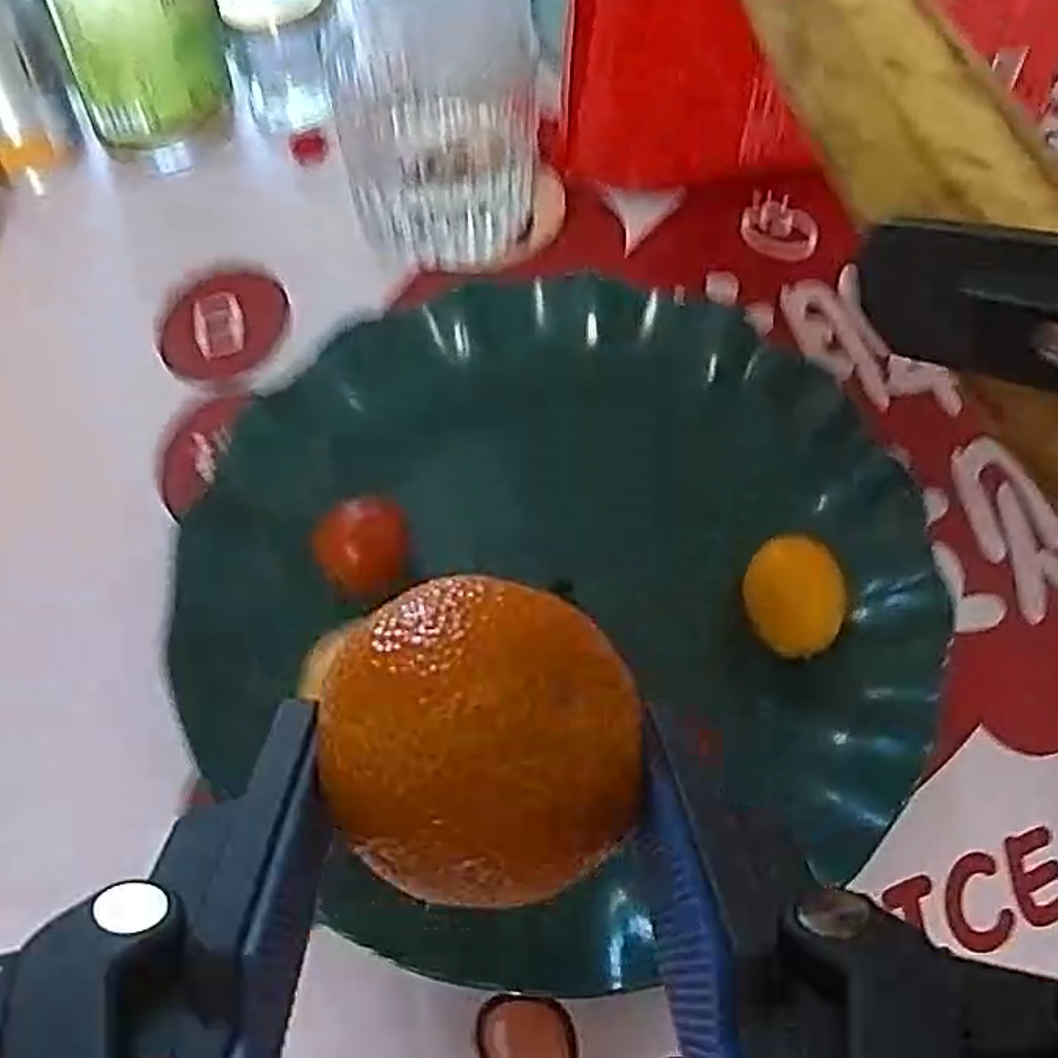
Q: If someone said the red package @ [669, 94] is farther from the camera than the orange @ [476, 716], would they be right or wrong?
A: Right
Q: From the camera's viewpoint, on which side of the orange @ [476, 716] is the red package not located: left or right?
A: Left
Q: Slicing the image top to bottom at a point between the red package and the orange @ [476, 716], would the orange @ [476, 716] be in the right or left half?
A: Left
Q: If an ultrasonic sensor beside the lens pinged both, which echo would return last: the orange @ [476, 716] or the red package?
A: The red package
